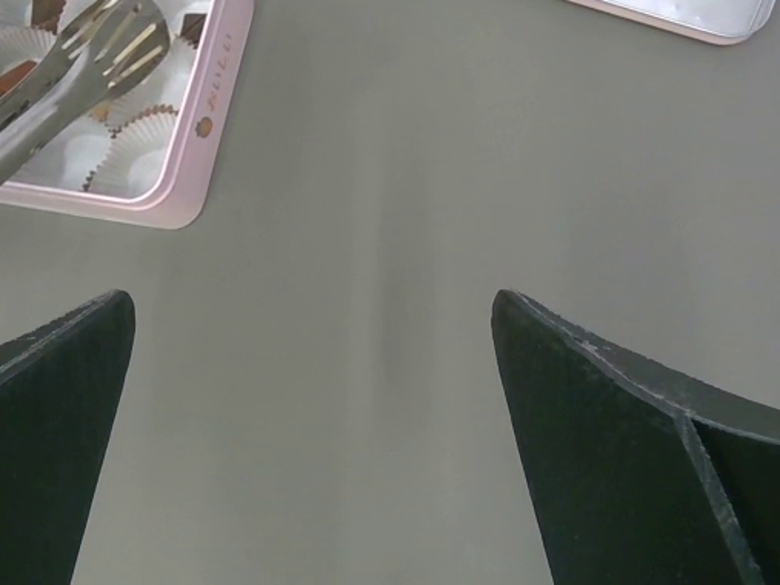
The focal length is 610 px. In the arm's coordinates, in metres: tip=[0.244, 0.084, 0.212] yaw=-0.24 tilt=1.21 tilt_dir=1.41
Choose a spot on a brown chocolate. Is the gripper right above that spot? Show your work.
Brown chocolate: at (46, 6)
Going straight down, the gripper lands at: (387, 372)
Error right in the picture ~ -0.231 m
Error up in the picture ~ 0.250 m
Picture right, in the arm's axes = (cos(yaw), sin(yaw)) = (cos(-0.24), sin(-0.24)) = (0.971, -0.238)
Picture up, in the arm's axes = (-sin(yaw), cos(yaw)) = (0.238, 0.971)
Move = error right * picture right + error up * picture up = -0.231 * (0.971, -0.238) + 0.250 * (0.238, 0.971) = (-0.165, 0.298) m
Goal = tip + move = (0.244, 0.084) + (-0.165, 0.298) = (0.079, 0.382) m
Distance to move = sqrt((-0.165)**2 + 0.298**2) = 0.341 m
Lined up (within 0.02 m)? 0.341 >= 0.02, so no
